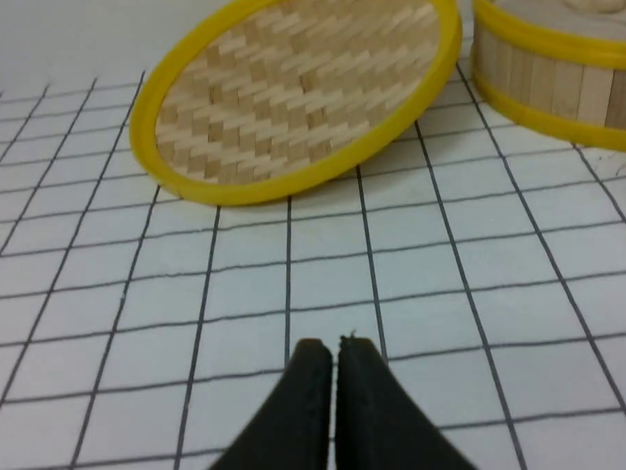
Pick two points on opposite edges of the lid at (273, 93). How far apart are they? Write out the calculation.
Physical size ≈ 24.3 cm
Opposite edges: (138, 162), (455, 3)
Size in the image = √((455 − 138)² + (162 − 3)²) = 355 px
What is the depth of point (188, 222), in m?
0.405
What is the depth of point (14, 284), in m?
0.380
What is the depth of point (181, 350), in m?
0.319
